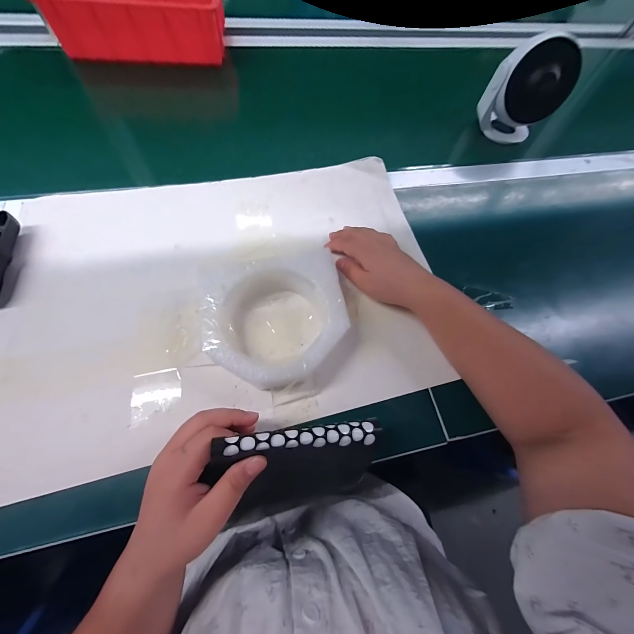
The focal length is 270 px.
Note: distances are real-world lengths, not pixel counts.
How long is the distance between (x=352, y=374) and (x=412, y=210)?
0.269m

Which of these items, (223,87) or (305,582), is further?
(223,87)

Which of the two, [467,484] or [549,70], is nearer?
[549,70]

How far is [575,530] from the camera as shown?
0.174 m

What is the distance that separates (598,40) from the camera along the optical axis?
2.474 feet

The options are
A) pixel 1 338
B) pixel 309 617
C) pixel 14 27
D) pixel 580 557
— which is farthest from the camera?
pixel 14 27

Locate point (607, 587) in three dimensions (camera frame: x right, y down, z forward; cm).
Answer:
(16.2, 15.1, 15.2)

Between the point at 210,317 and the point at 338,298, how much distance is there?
131mm

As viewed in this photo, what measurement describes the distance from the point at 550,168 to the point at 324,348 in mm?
532

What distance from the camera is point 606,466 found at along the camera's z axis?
0.673ft

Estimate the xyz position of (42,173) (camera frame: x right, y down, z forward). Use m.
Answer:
(-0.565, -0.296, 0.561)

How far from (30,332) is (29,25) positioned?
92.8 cm

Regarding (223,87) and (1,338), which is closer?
(1,338)

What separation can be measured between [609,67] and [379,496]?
4.270ft

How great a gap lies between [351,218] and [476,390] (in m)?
0.266

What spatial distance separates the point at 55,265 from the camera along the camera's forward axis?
0.312 metres

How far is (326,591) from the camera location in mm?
213

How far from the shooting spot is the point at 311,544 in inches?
11.01

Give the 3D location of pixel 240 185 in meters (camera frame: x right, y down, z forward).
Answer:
(-0.112, -0.193, 0.399)

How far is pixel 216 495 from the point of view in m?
0.194

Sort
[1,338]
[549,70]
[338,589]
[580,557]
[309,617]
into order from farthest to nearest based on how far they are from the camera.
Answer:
[549,70] > [1,338] > [338,589] > [309,617] > [580,557]

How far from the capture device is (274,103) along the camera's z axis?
698mm

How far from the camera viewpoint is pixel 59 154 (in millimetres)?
580
